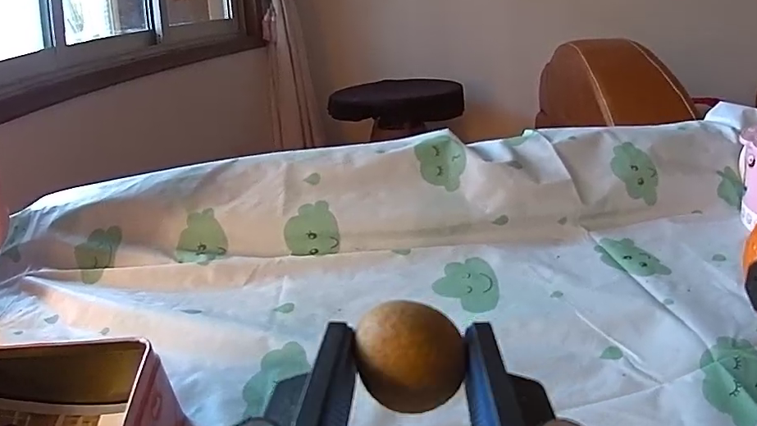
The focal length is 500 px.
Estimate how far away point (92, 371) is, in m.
0.215
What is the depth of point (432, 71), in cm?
246.5
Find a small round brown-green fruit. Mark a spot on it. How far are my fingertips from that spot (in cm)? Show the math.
Where the fingertips would meet: pixel (406, 341), depth ≈ 13.1 cm
Small round brown-green fruit: pixel (411, 347), depth ≈ 10.4 cm
Forward = object depth - fingertip depth = 10.4 - 13.1 = -2.7 cm
Right of the fingertips ≈ 0.1 cm
Down from the fingertips ≈ -0.6 cm
Distance = sqrt(forward^2 + right^2 + down^2) = sqrt((-2.7)^2 + 0.1^2 + (-0.6)^2) = 2.8 cm
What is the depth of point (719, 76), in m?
2.159
